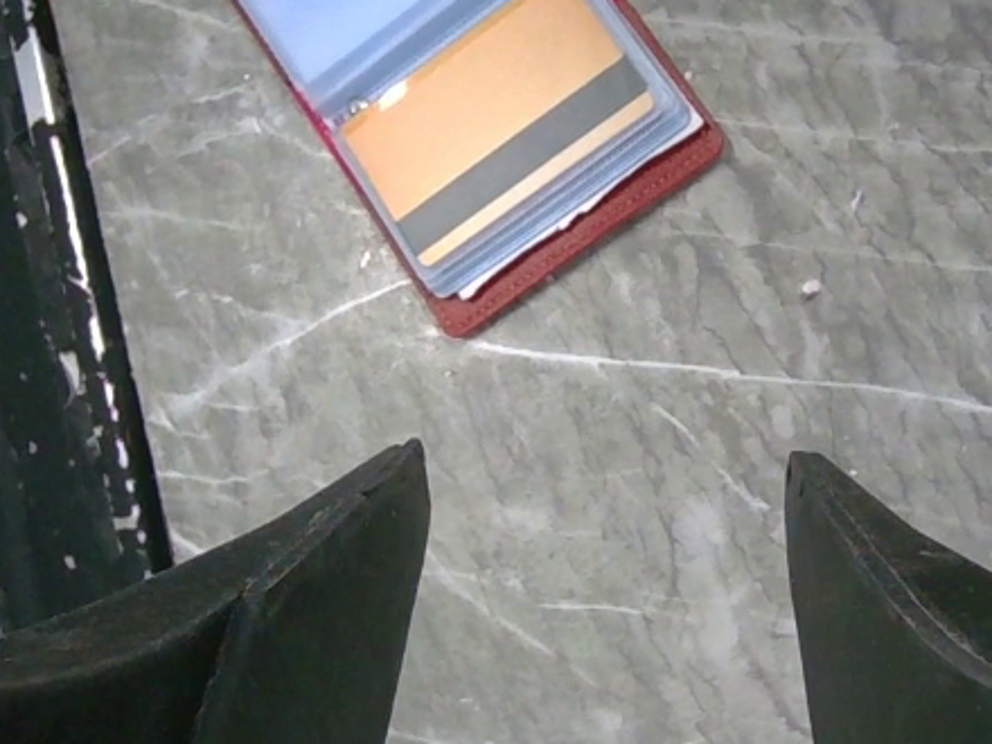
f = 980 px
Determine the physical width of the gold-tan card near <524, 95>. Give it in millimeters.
53 millimeters
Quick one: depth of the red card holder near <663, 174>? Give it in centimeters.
29.5 centimeters
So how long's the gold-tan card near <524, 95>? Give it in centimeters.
8.5 centimeters
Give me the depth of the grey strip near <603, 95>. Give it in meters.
0.289 meters
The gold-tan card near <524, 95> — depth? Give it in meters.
0.294 meters
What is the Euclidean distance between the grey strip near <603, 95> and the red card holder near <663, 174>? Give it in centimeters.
2.9 centimeters
